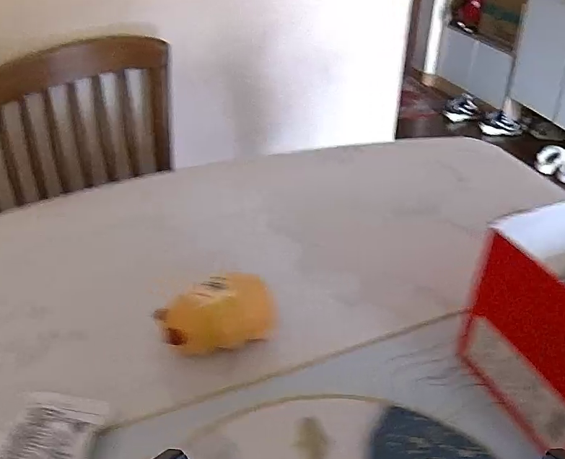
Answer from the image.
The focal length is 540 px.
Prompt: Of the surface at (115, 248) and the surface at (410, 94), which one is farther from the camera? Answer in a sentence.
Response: It would be the surface at (410, 94).

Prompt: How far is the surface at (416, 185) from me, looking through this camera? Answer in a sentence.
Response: It's roughly 55.0 centimetres from the lens.

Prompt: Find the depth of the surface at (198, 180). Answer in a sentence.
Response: The depth is 55.0 centimetres.

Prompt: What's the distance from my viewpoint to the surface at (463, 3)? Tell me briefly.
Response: Somewhere near 270.6 centimetres.

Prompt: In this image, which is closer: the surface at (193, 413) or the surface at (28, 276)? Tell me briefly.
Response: the surface at (193, 413)

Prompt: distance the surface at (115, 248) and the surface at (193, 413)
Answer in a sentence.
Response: That's roughly 19.3 centimetres.

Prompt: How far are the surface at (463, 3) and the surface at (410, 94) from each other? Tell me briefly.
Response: approx 61.3 centimetres

